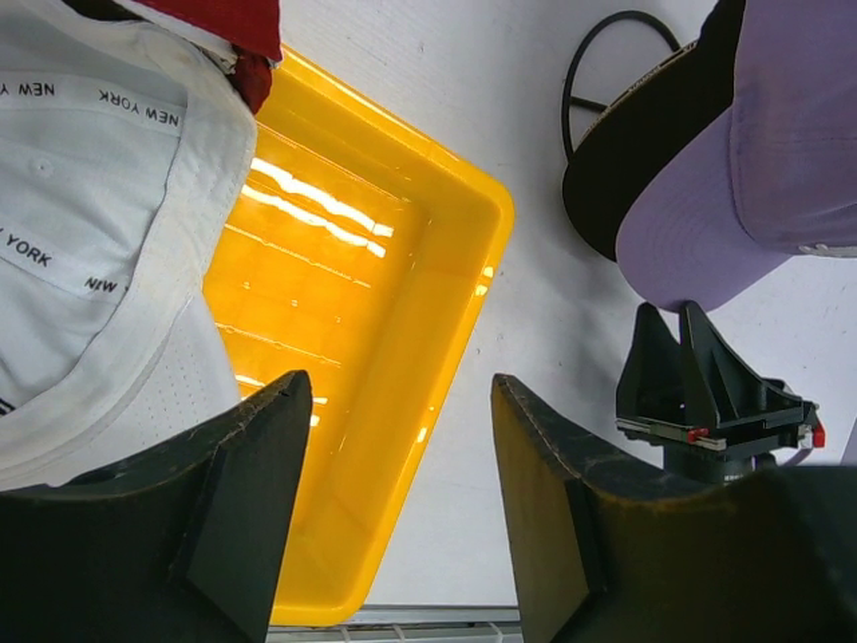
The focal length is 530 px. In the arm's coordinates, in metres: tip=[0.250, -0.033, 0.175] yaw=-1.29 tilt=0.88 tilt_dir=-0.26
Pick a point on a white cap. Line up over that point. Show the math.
White cap: pixel (107, 201)
Where the gripper would land: (254, 317)
Offset right in the picture: about -0.065 m
Offset up in the picture: about 0.058 m
Picture right, in the arm's axes = (cos(yaw), sin(yaw)) = (cos(-1.29), sin(-1.29)) = (0.277, -0.961)
Picture up, in the arm's axes = (-sin(yaw), cos(yaw)) = (0.961, 0.277)
Move = offset right * picture right + offset up * picture up = -0.065 * (0.277, -0.961) + 0.058 * (0.961, 0.277) = (0.038, 0.079) m
Goal = tip + move = (0.250, -0.033) + (0.038, 0.079) = (0.288, 0.046) m
Length of the move = sqrt(0.038^2 + 0.079^2) = 0.088 m
Lined up before the move (within 0.02 m)? 0.088 >= 0.02, so no
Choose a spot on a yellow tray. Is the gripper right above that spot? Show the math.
Yellow tray: pixel (375, 308)
Where the gripper would land: (254, 317)
Offset right in the picture: about 0.072 m
Offset up in the picture: about 0.000 m
Picture right, in the arm's axes = (cos(yaw), sin(yaw)) = (cos(-1.29), sin(-1.29)) = (0.277, -0.961)
Picture up, in the arm's axes = (-sin(yaw), cos(yaw)) = (0.961, 0.277)
Move = offset right * picture right + offset up * picture up = 0.072 * (0.277, -0.961) + 0.000 * (0.961, 0.277) = (0.020, -0.069) m
Goal = tip + move = (0.250, -0.033) + (0.020, -0.069) = (0.270, -0.102) m
Length of the move = sqrt(0.020^2 + (-0.069)^2) = 0.072 m
Lined up (within 0.02 m)? 0.072 >= 0.02, so no
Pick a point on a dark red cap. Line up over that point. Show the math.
Dark red cap: pixel (228, 27)
Where the gripper would land: (254, 317)
Offset right in the picture: about -0.035 m
Offset up in the picture: about 0.098 m
Picture right, in the arm's axes = (cos(yaw), sin(yaw)) = (cos(-1.29), sin(-1.29)) = (0.277, -0.961)
Picture up, in the arm's axes = (-sin(yaw), cos(yaw)) = (0.961, 0.277)
Move = offset right * picture right + offset up * picture up = -0.035 * (0.277, -0.961) + 0.098 * (0.961, 0.277) = (0.084, 0.061) m
Goal = tip + move = (0.250, -0.033) + (0.084, 0.061) = (0.334, 0.028) m
Length of the move = sqrt(0.084^2 + 0.061^2) = 0.104 m
Lined up before the move (within 0.02 m)? 0.104 >= 0.02, so no
